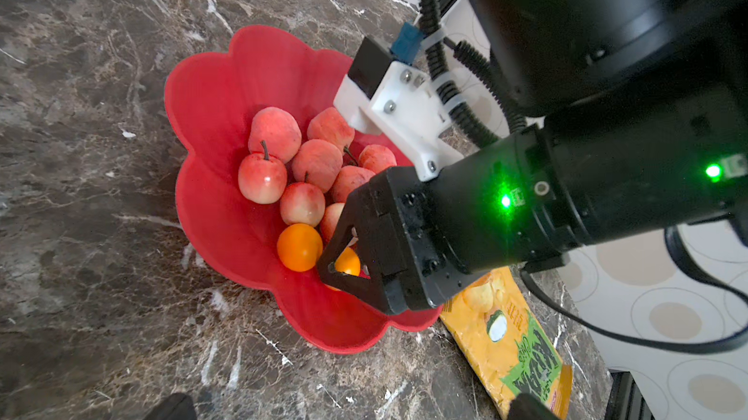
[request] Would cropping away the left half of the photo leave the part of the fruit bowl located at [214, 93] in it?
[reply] no
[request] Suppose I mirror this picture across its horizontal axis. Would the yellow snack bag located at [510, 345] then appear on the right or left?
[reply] right
